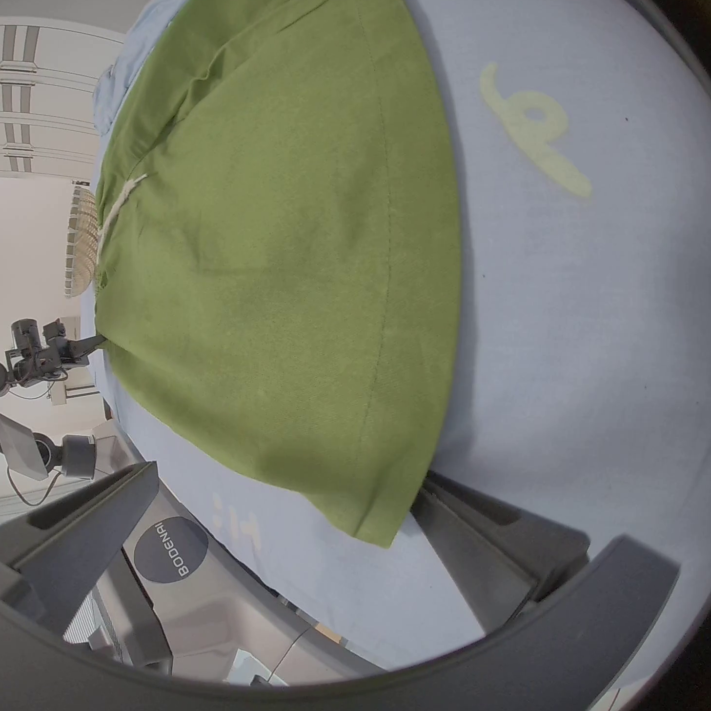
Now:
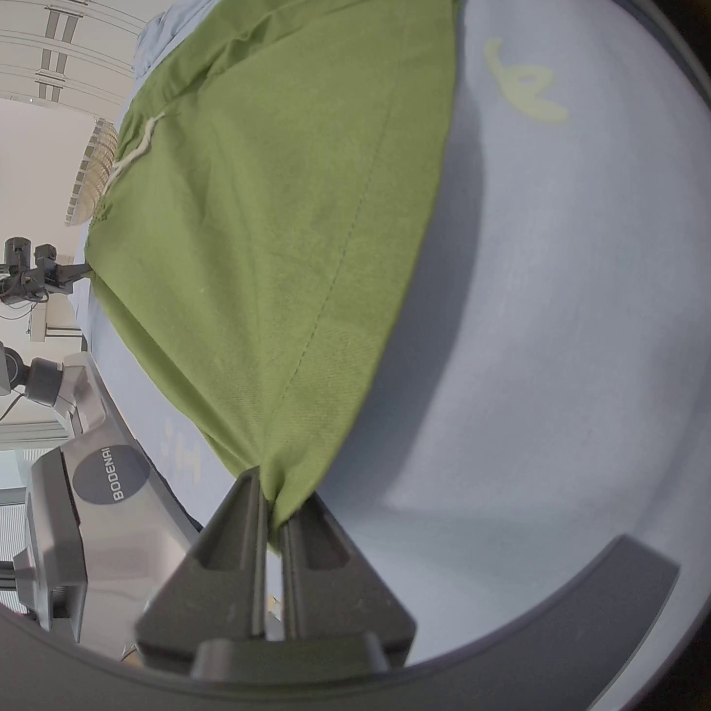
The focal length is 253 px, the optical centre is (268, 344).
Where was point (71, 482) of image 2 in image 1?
[133, 566]
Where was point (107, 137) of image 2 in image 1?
[87, 204]
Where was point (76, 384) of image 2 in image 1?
[111, 455]
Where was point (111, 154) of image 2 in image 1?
[96, 222]
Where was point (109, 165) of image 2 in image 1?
[95, 232]
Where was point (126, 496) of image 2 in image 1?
[191, 569]
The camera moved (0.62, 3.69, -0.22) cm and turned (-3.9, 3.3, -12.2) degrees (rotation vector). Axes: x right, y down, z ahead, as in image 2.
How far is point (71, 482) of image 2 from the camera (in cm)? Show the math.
Same point in image 1: (133, 566)
Lens distortion: too large to triangulate
Estimated depth ≈ 18.9 cm
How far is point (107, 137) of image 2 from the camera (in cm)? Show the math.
Same point in image 1: (87, 204)
Lens distortion: too large to triangulate
Estimated depth ≈ 39.2 cm
